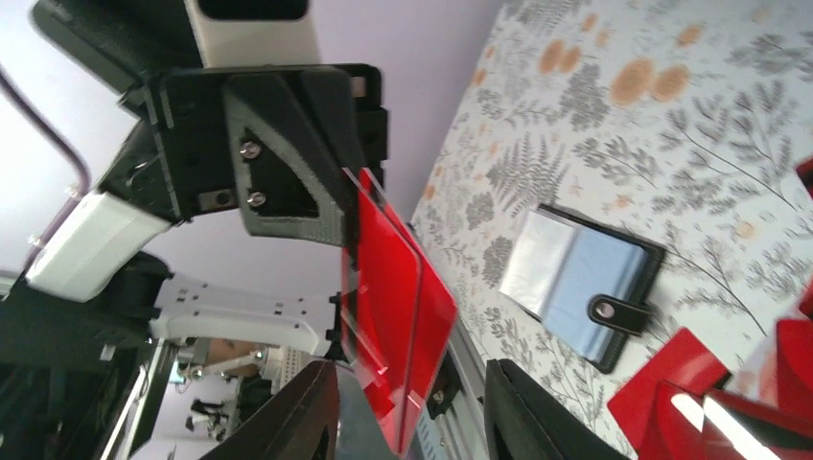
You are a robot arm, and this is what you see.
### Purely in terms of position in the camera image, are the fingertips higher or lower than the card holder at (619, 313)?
lower

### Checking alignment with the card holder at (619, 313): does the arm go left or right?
right

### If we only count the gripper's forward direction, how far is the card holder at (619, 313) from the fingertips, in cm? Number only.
17

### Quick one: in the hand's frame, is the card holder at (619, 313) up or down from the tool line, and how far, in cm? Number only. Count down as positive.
10

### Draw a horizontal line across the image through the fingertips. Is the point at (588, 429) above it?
no

